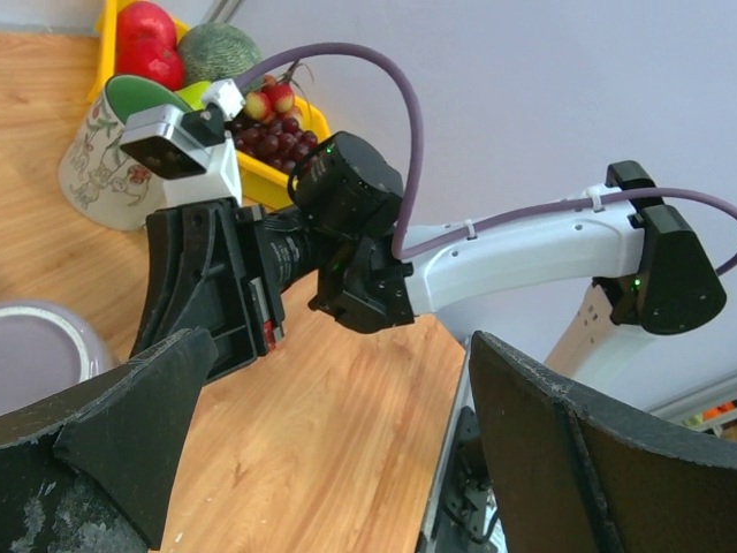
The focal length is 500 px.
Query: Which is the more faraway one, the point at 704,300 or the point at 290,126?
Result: The point at 290,126
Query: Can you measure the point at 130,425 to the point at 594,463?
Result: Approximately 8.4 cm
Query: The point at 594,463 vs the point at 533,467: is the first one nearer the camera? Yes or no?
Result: Yes
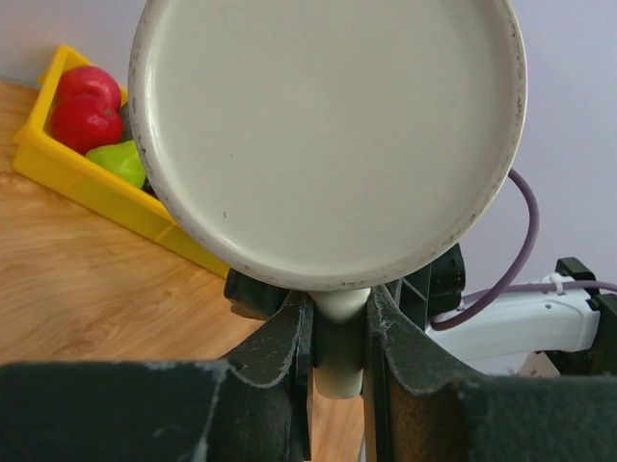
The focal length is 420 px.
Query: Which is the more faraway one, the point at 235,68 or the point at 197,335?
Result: The point at 197,335
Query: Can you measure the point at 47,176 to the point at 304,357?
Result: Approximately 49.3 cm
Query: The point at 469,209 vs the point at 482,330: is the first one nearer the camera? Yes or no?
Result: Yes
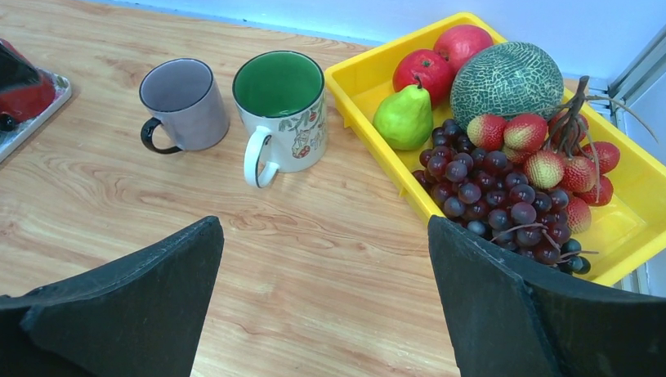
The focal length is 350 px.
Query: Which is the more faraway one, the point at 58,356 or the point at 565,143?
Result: The point at 565,143
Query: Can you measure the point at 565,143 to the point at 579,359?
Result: Approximately 37.0 cm
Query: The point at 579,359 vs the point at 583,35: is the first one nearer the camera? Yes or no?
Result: Yes
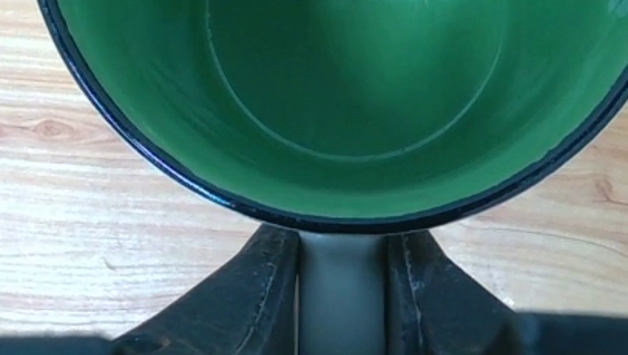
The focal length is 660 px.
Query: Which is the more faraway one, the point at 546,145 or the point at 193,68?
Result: The point at 193,68
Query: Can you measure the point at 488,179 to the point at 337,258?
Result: Approximately 3.0 cm
